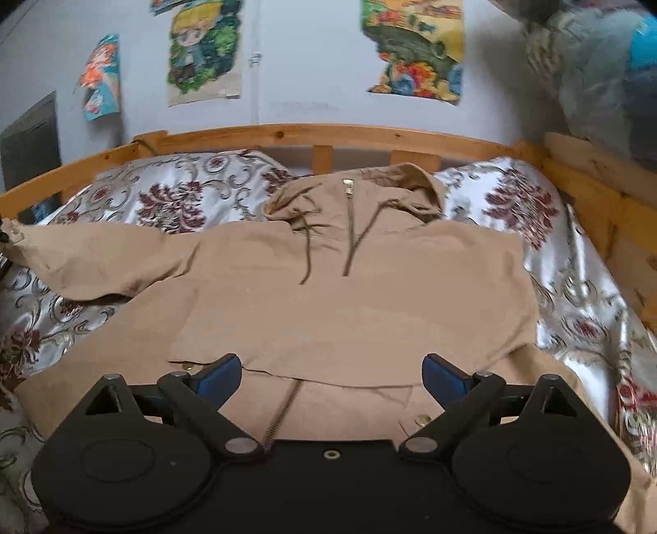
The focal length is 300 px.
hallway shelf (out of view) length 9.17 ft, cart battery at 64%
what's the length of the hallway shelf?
The hallway shelf is 9.17 ft long.
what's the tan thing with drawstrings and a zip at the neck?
It's a hooded jacket laid out flat.
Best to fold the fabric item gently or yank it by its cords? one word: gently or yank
Gently
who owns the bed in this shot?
The photo can't tell us who owns it.
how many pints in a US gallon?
8 pints
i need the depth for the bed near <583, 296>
In this image, the depth of the bed near <583, 296> is roughly 32.1 cm.
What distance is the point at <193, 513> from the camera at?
The distance from the camera to the point at <193, 513> comes out to 3.5 cm.
